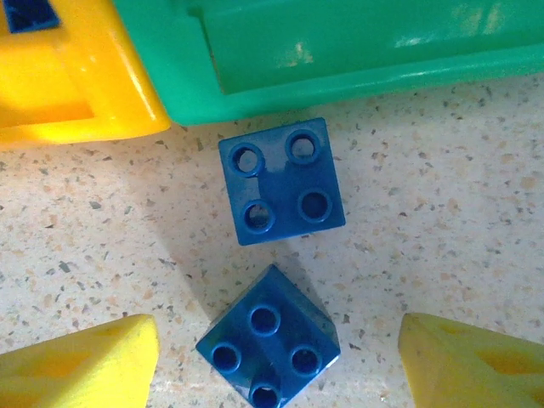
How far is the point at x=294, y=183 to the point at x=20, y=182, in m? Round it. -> About 0.11 m, straight-line.
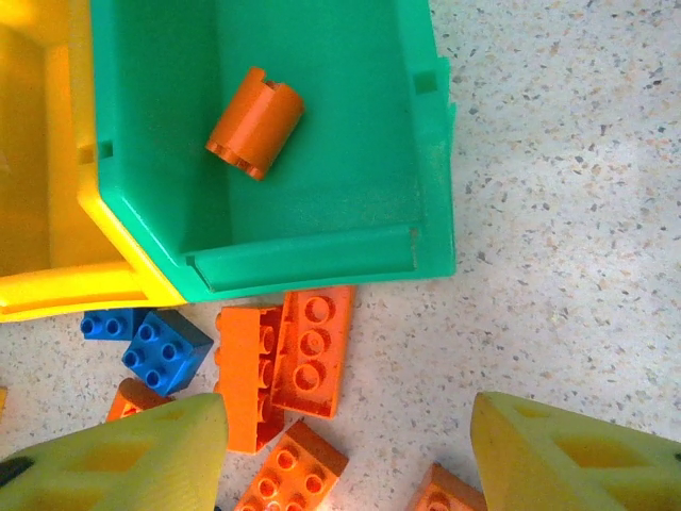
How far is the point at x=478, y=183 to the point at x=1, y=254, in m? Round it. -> About 0.25 m, straight-line.
